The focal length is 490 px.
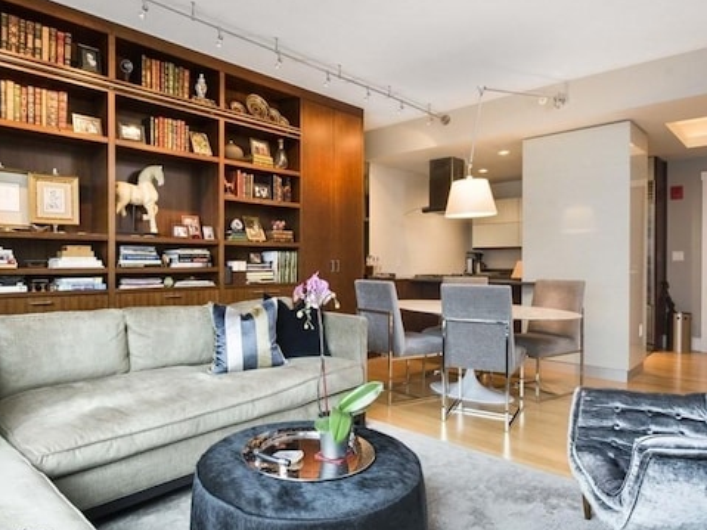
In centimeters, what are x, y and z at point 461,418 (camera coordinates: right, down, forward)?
(71, 103, 339)

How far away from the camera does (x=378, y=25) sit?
11.1 ft

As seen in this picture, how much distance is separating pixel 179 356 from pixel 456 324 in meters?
1.83

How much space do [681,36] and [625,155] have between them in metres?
1.13

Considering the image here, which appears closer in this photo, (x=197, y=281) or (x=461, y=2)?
(x=461, y=2)

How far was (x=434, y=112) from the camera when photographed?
5.34 m

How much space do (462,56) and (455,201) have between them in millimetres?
1169

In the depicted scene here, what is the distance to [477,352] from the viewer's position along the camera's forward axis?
3.37 meters

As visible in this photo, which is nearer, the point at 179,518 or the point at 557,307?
the point at 179,518

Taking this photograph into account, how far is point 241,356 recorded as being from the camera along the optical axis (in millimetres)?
2635

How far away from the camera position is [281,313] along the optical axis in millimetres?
3075

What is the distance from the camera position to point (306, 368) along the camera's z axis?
2.73 m

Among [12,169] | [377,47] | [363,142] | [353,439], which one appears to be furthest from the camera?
[363,142]

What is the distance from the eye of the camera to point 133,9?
10.00ft

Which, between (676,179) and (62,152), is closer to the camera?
(62,152)

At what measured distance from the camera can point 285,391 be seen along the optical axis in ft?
8.12

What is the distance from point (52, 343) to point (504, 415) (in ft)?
9.16

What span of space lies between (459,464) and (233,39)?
10.4ft

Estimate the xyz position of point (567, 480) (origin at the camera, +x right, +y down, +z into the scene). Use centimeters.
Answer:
(99, 101, 243)

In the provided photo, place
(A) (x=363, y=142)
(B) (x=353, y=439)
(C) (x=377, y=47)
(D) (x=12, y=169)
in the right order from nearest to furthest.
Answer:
(B) (x=353, y=439), (D) (x=12, y=169), (C) (x=377, y=47), (A) (x=363, y=142)

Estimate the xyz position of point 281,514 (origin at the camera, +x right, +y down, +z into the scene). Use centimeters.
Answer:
(-19, 65, 128)

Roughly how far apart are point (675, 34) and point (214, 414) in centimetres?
395

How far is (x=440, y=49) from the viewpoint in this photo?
3.77 m
